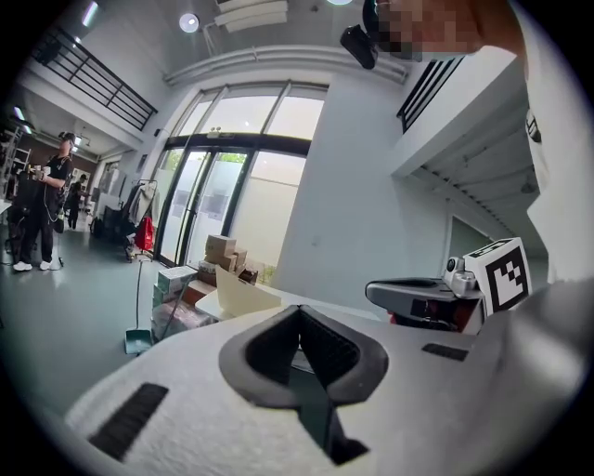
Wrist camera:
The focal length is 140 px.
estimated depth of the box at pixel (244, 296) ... 0.50 metres
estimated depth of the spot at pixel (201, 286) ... 1.02 metres
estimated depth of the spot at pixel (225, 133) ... 2.06 metres
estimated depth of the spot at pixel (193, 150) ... 2.22 metres
